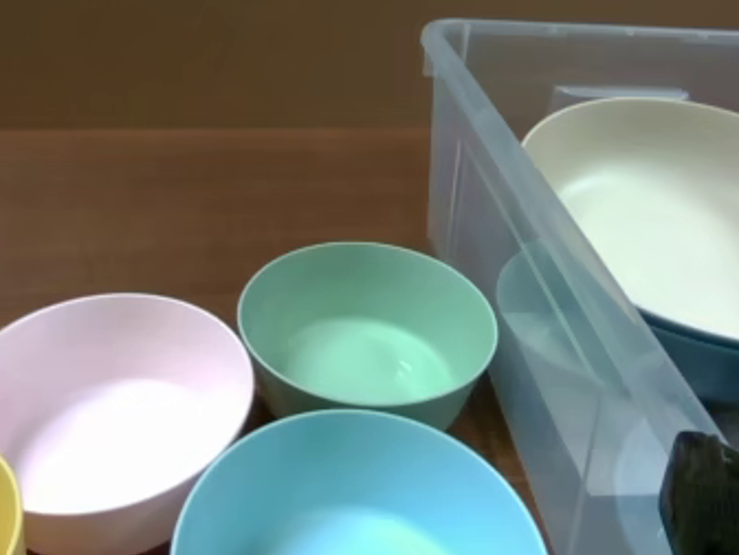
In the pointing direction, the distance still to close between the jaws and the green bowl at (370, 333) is 10 in.
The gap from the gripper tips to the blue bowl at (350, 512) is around 8 in.
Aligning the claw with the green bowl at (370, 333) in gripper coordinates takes 1 in right and 6 in down.
